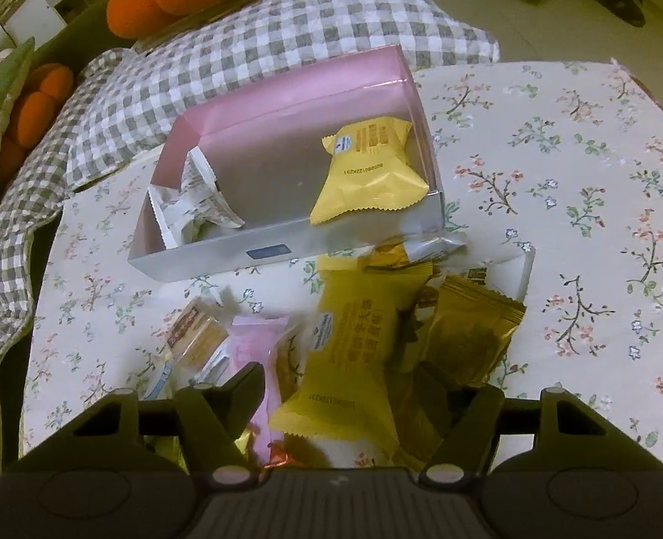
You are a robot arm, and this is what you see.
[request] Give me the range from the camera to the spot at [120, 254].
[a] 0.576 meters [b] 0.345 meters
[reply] [b]
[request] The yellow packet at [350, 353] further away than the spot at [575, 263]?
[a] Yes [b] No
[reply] [b]
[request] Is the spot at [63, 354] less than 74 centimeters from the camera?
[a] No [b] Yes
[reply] [b]
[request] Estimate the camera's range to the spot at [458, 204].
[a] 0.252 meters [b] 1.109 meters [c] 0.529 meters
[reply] [a]
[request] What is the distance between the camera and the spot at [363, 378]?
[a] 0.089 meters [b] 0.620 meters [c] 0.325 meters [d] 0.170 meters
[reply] [d]
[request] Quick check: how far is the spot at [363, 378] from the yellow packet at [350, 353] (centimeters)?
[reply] 1.5 centimeters
